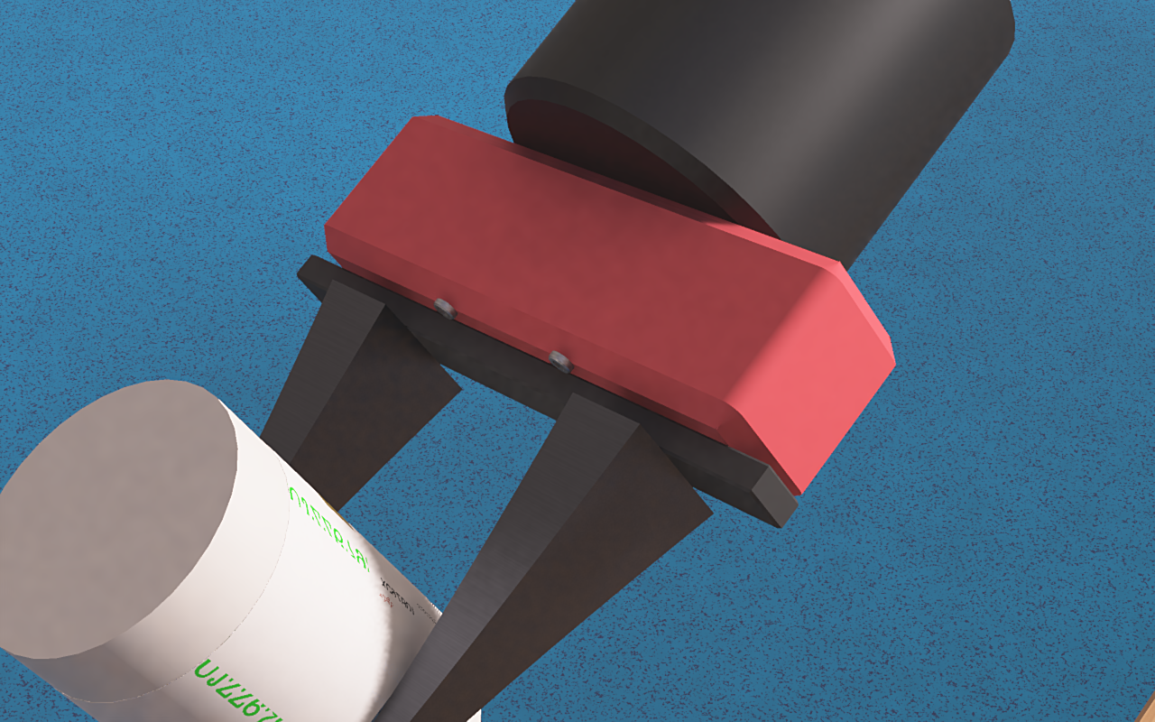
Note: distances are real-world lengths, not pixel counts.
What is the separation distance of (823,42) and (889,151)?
0.026 m

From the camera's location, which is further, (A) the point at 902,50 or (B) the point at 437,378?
(B) the point at 437,378

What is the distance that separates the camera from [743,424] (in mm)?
390

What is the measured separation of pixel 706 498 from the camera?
7.659 feet

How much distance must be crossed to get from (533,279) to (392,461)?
1.939m

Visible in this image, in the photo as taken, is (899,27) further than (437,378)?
No

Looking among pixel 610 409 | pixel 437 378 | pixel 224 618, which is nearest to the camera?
pixel 224 618

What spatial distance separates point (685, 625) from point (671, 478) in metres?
1.794

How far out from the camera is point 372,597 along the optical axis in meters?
0.400

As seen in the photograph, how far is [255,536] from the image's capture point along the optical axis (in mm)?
374

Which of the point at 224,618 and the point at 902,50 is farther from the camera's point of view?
the point at 902,50

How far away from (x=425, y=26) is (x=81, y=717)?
1312mm

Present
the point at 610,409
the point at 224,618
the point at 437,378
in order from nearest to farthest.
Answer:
the point at 224,618 < the point at 610,409 < the point at 437,378

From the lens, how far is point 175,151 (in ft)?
9.220

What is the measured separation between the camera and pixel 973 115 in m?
2.975

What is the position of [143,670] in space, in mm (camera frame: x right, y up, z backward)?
(-69, -49, -370)

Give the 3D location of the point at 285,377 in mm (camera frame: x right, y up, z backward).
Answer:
(-310, -18, -2460)

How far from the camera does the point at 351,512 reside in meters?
2.290

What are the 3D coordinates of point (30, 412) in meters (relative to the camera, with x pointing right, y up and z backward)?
(-0.565, -0.054, -2.390)

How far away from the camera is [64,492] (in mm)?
391

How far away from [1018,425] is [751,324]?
210.9 centimetres

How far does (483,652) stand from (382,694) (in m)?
0.019

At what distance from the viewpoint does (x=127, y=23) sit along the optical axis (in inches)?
120.42
